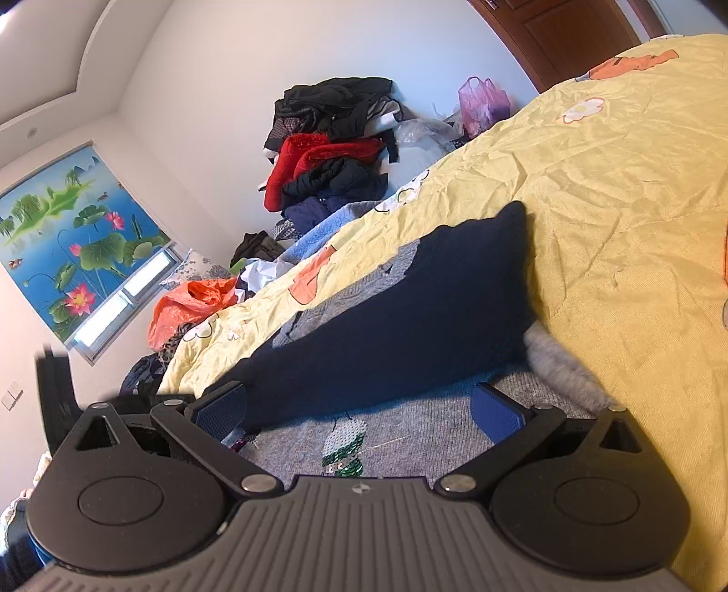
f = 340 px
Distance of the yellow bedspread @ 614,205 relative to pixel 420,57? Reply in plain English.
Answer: Roughly 2.1 metres.
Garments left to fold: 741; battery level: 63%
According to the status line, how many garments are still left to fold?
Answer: There are 741 garments left to fold.
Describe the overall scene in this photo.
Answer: A tilted view of a bedroom shows a yellow bedspread with dark and grey clothing laid out on it, just beyond a black gripper. Piles of clothes and plastic bags sit along the far side of the bed. White walls, a brown door and a window covering printed with pink lotus flowers are in the background.
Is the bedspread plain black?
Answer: No, it is yellow.
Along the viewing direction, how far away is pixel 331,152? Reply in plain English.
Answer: Approximately 1.5 metres.
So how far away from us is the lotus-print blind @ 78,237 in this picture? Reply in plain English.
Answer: That's 1.8 metres.
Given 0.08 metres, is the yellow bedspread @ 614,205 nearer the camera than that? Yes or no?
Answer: no
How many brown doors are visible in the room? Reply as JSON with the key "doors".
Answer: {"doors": 1}
